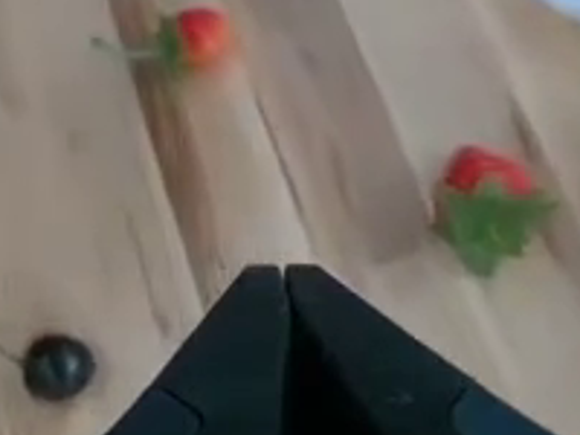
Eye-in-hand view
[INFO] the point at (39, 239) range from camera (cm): 37
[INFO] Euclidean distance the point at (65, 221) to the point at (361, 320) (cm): 29
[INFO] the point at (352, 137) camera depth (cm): 35
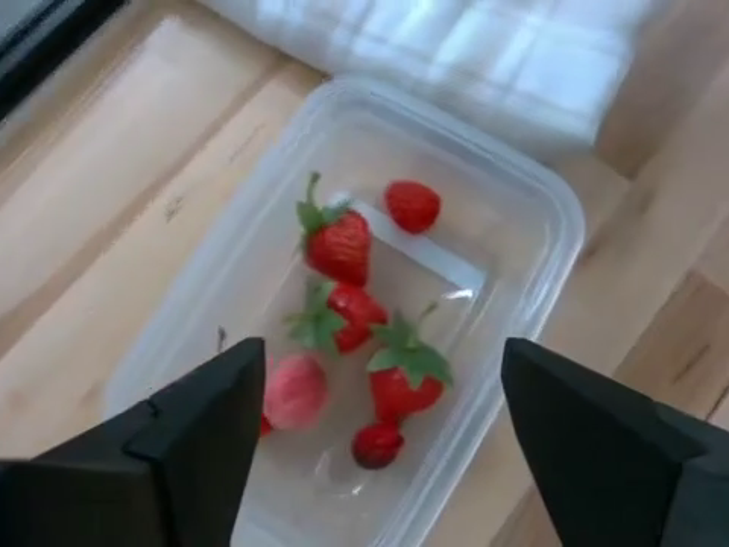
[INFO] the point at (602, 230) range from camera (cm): 24
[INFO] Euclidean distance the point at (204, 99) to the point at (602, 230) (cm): 21
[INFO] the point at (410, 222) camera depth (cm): 23
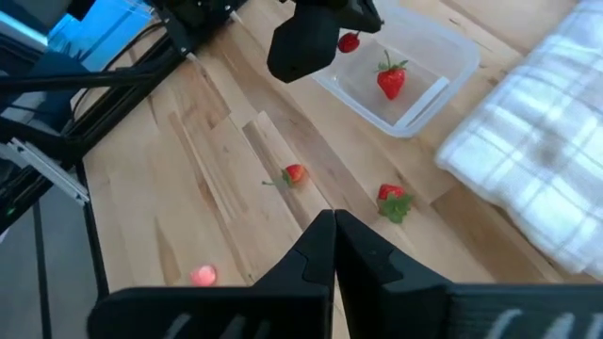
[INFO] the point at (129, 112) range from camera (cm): 58
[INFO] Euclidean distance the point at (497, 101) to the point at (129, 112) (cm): 60
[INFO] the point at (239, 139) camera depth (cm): 45
